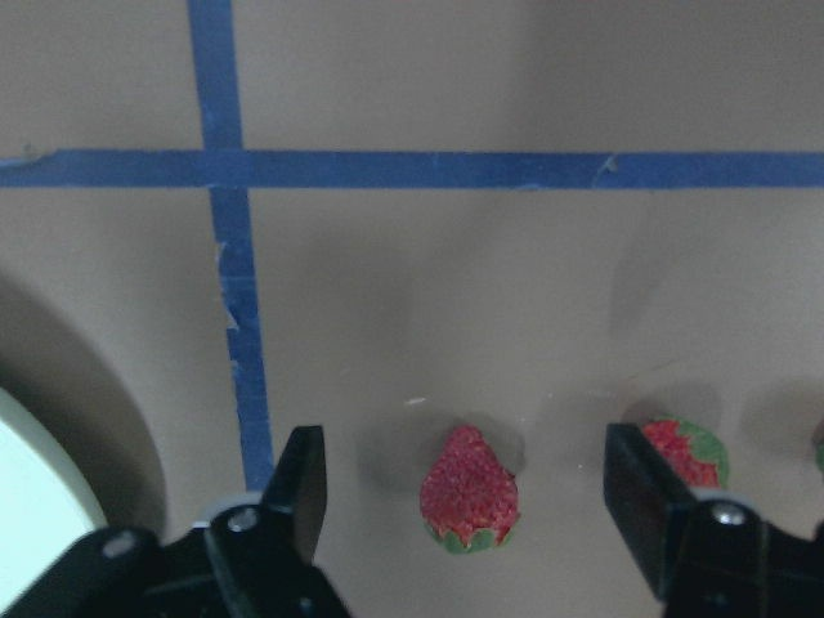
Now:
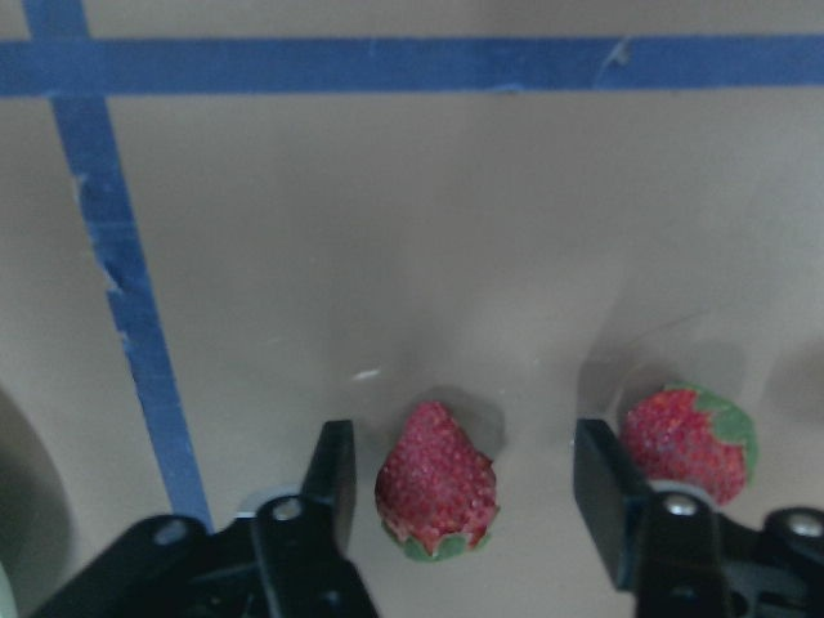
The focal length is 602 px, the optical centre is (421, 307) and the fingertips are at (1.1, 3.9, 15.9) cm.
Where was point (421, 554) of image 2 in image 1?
[458, 545]
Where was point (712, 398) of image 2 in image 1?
[691, 426]
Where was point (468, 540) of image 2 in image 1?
[495, 535]
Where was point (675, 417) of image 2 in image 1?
[662, 440]
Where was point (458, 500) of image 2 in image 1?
[488, 501]
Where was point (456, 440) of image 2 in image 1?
[486, 456]
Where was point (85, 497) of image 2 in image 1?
[181, 495]
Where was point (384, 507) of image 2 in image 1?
[428, 508]
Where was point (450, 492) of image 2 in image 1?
[482, 495]
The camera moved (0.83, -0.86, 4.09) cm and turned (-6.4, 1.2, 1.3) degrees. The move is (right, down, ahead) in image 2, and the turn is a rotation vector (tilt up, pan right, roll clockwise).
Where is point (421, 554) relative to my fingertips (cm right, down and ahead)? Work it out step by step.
Match in image 1: (458, 545)
Lens distortion: small
Without the rotation = (458, 545) rotated by (6.4, -1.2, -1.3) degrees = (449, 469)
Shift in y = 469 - 554 = -85 px
Pixels from centre = 469 - 307 = 162 px
Depth = (focal length * move down - pixels from centre * move ahead) / shift = (602 * (-0.86) - 162 * 4.09) / (-85) = (-517.72 - 662.58) / (-85) = -1180.3 / (-85) = 13.9 cm
Right of the camera = (x - centre x) * depth / focal length = (421 - 421) * 13.9 / 602 = 0.0 cm
Down from the camera = (y - centre y) * depth / focal length = (554 - 307) * 13.9 / 602 = 5.7 cm
Offset = (right, down, depth) - fingertips = (0.0, 5.7, 13.9) - (1.1, 3.9, 15.9) = (-1.1, 1.8, -2.0) cm
Between the fingers? maybe
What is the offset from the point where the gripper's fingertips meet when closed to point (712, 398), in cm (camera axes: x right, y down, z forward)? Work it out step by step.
Match in image 1: (691, 426)
Lens distortion: small
Without the rotation = (691, 426) rotated by (6.4, -1.2, -1.3) degrees = (674, 351)
Shift in y = 351 - 398 = -47 px
Pixels from centre = 351 - 307 = 44 px
Depth = (focal length * move down - pixels from centre * move ahead) / shift = (602 * (-0.86) - 44 * 4.09) / (-47) = (-517.72 - 179.96) / (-47) = -697.68 / (-47) = 14.8 cm
Right of the camera = (x - centre x) * depth / focal length = (712 - 421) * 14.8 / 602 = 7.2 cm
Down from the camera = (y - centre y) * depth / focal length = (398 - 307) * 14.8 / 602 = 2.2 cm
Offset = (right, down, depth) - fingertips = (7.2, 2.2, 14.8) - (1.1, 3.9, 15.9) = (6.1, -1.7, -1.1) cm
Between the fingers? no
